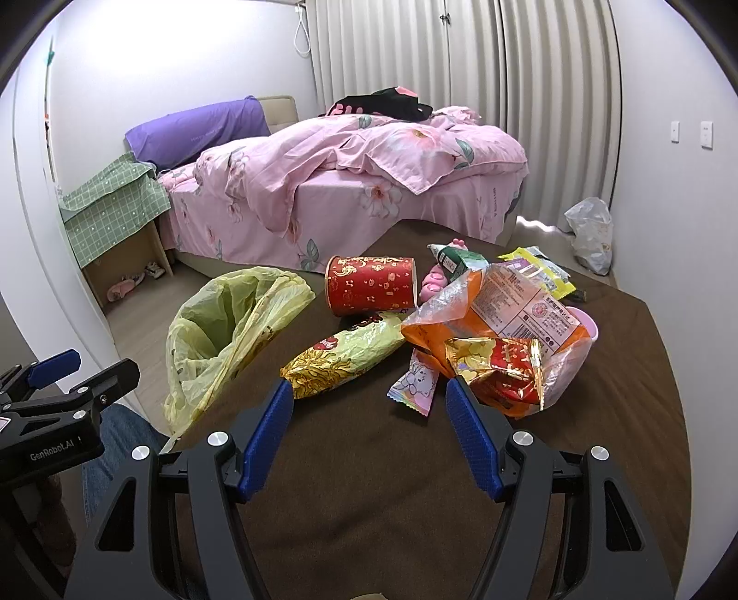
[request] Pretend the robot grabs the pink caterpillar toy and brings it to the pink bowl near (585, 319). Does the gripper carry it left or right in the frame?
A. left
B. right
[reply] B.
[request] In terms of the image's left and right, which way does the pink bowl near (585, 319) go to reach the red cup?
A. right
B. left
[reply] B.
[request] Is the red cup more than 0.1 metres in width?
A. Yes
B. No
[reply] B.
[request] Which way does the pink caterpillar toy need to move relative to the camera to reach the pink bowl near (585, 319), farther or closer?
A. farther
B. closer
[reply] B.
